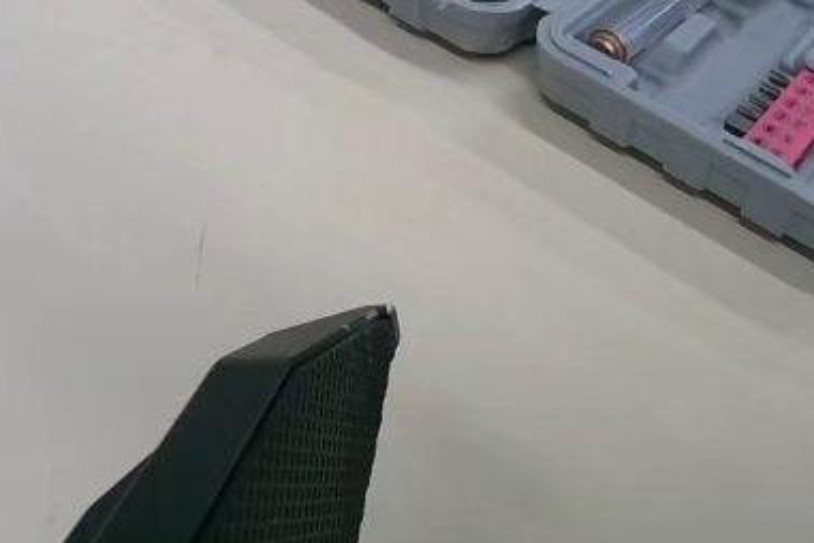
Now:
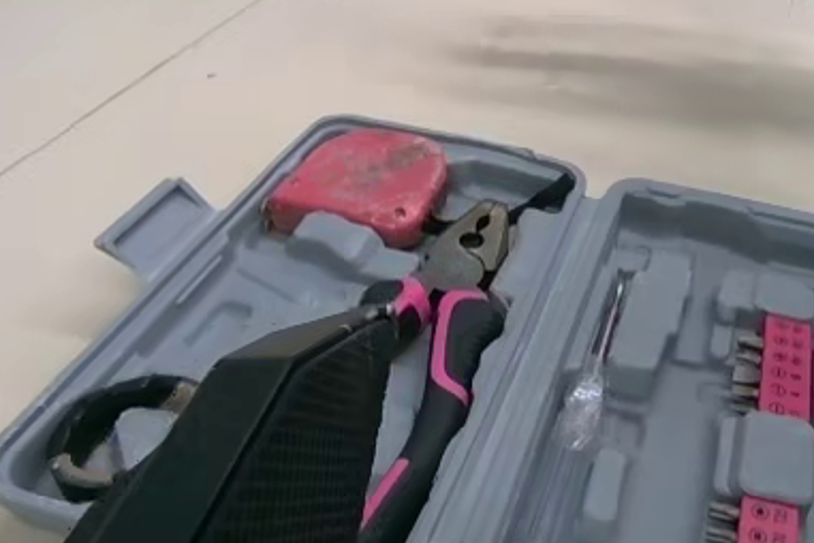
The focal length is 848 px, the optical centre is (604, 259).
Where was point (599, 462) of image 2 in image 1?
[691, 19]
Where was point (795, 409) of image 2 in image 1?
out of view
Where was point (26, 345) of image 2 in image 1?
out of view
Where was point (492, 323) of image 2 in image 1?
out of view
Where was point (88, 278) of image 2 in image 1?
out of view
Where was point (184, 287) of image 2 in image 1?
out of view
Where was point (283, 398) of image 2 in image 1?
on the gripper
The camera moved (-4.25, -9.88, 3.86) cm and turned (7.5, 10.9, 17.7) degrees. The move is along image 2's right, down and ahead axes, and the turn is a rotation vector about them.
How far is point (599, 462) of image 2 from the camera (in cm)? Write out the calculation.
Same point in image 1: (691, 19)
Lens distortion: small
Corrected for the turn = (691, 19) rotated by (-7.5, -10.9, -17.7) degrees = (473, 143)
Parallax in y = 143 - 462 = -319 px
Pixels from centre = 143 - 259 = -116 px
Depth = (focal length * move down - pixels from centre * move ahead) / parallax = (848 * (-9.88) - (-116) * 3.86) / (-319) = (-8378.24 - (-447.76)) / (-319) = -7930.48 / (-319) = 24.9 cm
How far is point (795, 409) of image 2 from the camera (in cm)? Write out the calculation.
Same point in image 1: out of view, so can't triangulate
Depth ≈ 25.9 cm
